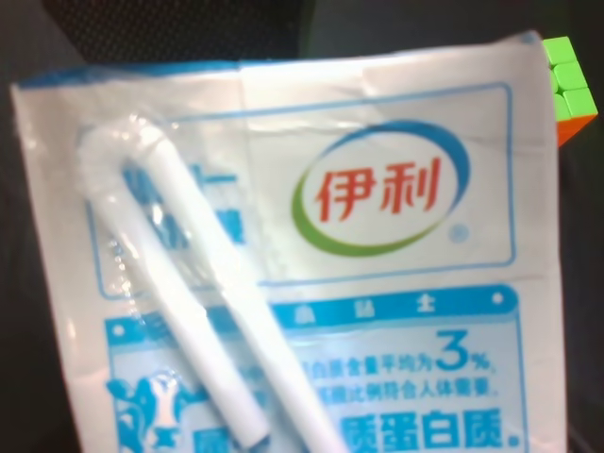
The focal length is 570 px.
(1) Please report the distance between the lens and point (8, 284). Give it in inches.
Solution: Point (8, 284) lies at roughly 14.2 inches from the camera.
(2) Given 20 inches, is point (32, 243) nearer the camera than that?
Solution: yes
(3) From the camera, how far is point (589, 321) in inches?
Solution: From the lens, point (589, 321) is about 16.1 inches away.
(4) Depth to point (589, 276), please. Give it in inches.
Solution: Measured from the camera, point (589, 276) is 16.5 inches away.
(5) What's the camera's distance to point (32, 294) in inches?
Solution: The depth of point (32, 294) is 14.3 inches.
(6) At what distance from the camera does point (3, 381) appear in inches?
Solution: The range from the camera to point (3, 381) is 13.7 inches.
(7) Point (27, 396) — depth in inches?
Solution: From the look of it, point (27, 396) is 13.7 inches from the camera.
